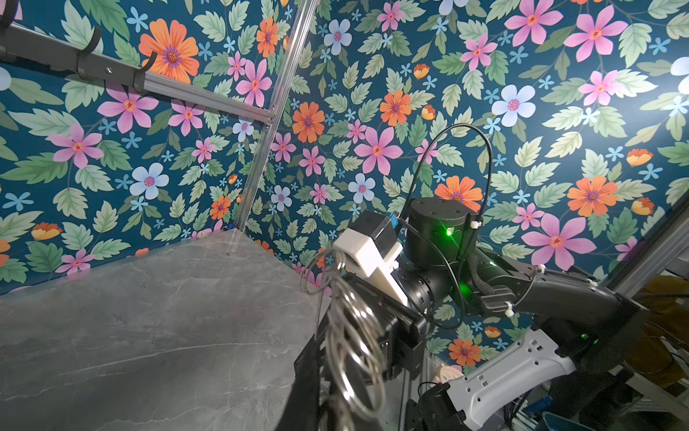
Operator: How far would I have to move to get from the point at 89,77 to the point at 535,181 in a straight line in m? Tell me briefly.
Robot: As the crow flies, the point at 89,77 to the point at 535,181 is 0.936 metres.
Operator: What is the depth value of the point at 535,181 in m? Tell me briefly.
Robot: Relative to the camera, the point at 535,181 sits at a depth of 0.591 metres.
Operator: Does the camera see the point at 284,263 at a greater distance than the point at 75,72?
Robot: Yes
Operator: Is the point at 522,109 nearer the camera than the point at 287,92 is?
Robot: Yes
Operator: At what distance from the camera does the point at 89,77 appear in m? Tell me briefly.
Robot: Measured from the camera, the point at 89,77 is 0.398 metres away.
